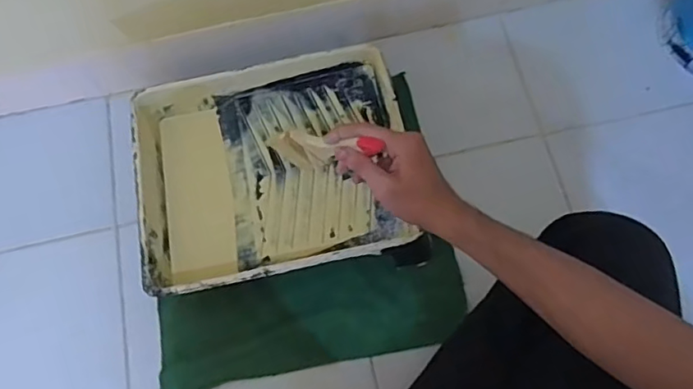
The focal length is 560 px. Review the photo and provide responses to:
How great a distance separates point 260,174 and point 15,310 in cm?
42.2

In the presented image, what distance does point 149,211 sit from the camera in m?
0.705

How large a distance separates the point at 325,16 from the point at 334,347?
0.470 meters

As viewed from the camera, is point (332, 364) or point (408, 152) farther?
point (332, 364)

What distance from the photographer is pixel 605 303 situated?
442mm

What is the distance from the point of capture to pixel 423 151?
52.8cm

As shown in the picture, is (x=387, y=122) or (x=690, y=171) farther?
(x=690, y=171)

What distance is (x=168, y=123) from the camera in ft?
2.565

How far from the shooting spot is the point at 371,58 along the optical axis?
753mm

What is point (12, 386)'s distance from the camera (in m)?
0.786

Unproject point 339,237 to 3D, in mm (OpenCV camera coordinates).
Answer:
(-9, 54, 698)

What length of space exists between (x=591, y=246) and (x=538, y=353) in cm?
11.7

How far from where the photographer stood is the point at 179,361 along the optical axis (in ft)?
2.256

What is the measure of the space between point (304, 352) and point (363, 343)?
76 millimetres

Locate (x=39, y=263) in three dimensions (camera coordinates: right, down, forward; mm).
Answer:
(-460, 103, 840)

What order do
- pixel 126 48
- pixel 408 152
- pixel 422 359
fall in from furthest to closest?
pixel 126 48 > pixel 422 359 > pixel 408 152

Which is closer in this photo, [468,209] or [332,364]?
[468,209]

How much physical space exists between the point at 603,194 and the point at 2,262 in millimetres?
923

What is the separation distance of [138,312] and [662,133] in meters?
0.789

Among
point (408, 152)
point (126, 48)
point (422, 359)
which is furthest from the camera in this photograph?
point (126, 48)

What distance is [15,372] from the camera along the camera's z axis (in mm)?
794

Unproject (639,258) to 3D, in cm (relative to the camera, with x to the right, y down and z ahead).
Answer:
(27.8, 6.1, 53.2)

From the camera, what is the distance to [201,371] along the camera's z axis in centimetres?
69.1
